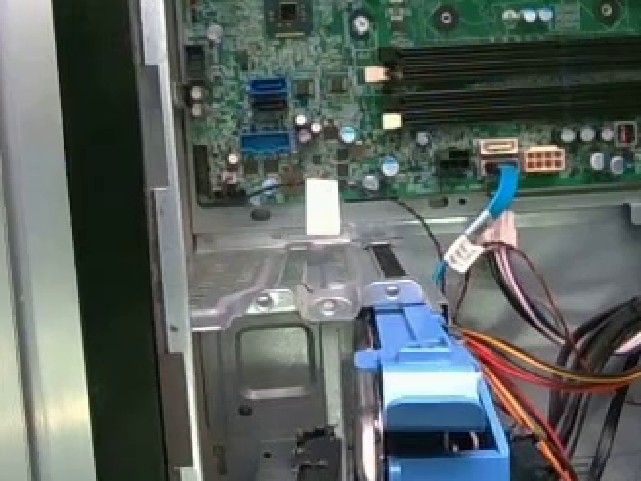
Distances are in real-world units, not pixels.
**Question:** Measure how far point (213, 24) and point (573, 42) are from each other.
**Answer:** About 16.2 cm.

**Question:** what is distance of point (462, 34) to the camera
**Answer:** About 34.4 cm.

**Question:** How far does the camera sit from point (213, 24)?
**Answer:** About 34.2 cm.

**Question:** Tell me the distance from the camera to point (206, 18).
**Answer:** About 34.2 cm.

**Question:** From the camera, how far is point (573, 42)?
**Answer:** About 33.9 cm.

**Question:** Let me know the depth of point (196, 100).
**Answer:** About 34.4 cm.

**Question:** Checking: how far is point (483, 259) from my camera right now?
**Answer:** About 36.8 cm.

